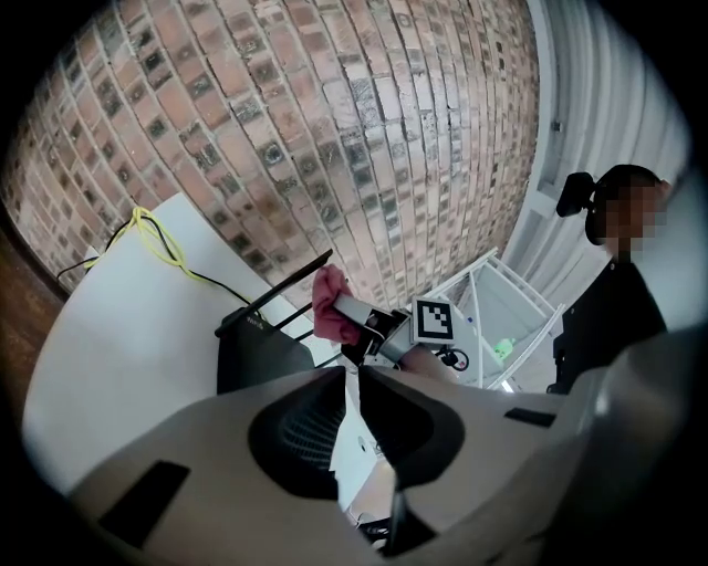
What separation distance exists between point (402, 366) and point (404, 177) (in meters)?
0.504

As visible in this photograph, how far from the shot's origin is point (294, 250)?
0.474 meters

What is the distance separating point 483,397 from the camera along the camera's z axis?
5.0 cm

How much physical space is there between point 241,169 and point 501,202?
1224 mm

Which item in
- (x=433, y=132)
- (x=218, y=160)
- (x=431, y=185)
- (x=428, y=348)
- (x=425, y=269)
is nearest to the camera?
(x=428, y=348)

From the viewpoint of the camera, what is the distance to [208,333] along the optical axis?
0.204 meters

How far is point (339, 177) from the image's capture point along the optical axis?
1.268ft

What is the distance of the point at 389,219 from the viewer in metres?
0.537

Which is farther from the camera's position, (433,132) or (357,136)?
(433,132)

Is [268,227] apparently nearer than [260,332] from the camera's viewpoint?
No

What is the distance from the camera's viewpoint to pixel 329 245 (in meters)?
0.512

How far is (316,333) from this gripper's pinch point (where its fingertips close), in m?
0.152

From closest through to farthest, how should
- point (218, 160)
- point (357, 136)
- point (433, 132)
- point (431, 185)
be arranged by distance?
point (218, 160) < point (357, 136) < point (433, 132) < point (431, 185)

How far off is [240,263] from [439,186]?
0.691 metres

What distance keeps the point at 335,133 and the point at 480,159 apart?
611mm

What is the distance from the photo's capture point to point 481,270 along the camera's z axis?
1041mm

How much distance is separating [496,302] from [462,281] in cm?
30.0

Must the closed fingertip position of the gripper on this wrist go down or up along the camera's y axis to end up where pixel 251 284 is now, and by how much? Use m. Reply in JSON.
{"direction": "up", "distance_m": 0.042}

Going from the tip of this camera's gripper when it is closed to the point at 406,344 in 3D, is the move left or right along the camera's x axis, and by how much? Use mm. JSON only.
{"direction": "right", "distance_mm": 60}

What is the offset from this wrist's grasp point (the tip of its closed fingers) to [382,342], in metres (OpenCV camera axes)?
(0.032, 0.031, 0.107)

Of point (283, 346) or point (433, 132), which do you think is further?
point (433, 132)

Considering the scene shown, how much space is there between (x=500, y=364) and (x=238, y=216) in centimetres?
120.2

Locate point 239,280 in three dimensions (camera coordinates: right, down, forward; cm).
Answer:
(-27.3, 0.0, 35.9)

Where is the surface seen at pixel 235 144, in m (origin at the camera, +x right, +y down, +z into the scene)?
(-0.243, -0.281, 0.244)

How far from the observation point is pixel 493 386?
54.8 centimetres

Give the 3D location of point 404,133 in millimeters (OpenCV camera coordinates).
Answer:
(140, -402, 358)

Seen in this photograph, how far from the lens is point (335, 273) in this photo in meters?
0.272
